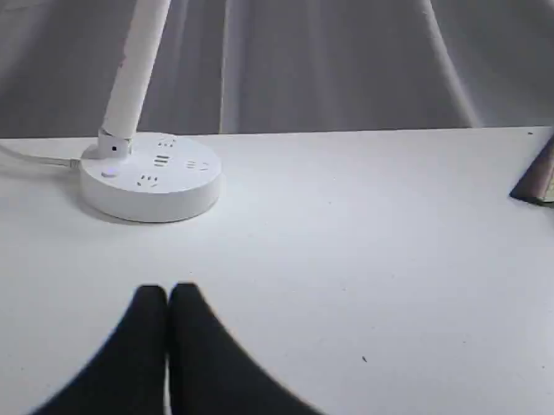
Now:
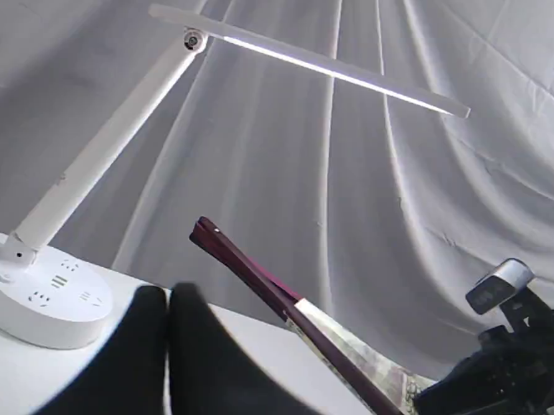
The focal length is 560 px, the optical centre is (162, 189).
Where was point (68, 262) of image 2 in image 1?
[165, 140]
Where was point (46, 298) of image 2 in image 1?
[154, 178]
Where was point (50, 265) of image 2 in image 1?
[148, 149]
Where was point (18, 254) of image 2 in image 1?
[113, 148]
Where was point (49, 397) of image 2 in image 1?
[187, 263]
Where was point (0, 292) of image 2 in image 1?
[110, 186]
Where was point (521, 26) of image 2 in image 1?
out of view
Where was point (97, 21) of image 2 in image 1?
out of view
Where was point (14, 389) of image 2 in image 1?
[152, 265]
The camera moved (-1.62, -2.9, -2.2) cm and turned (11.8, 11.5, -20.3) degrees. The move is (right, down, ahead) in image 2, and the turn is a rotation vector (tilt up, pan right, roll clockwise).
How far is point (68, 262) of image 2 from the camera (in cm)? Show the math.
Match in image 1: (165, 140)
Lens distortion: small
With the camera's turn undone = (165, 140) rotated by (-11.8, -11.5, 20.3) degrees = (50, 238)
Disparity in y = 238 − 262 = -24 px
Pixels from centre = 238 − 189 = 49 px
Depth = (focal length × move down − pixels from centre × move ahead) / disparity = (560 × (-2.9) − 49 × (-2.2)) / (-24) = (-1624 − (-107.8)) / (-24) = -1516.2 / (-24) = 63.2 cm
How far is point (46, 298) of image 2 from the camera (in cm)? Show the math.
Match in image 1: (154, 178)
Lens distortion: small
With the camera's turn undone = (154, 178) rotated by (-11.8, -11.5, 20.3) degrees = (24, 271)
Disparity in y = 271 − 298 = -27 px
Pixels from centre = 271 − 189 = 82 px
Depth = (focal length × move down − pixels from centre × move ahead) / disparity = (560 × (-2.9) − 82 × (-2.2)) / (-27) = (-1624 − (-180.4)) / (-27) = -1443.6 / (-27) = 53.5 cm
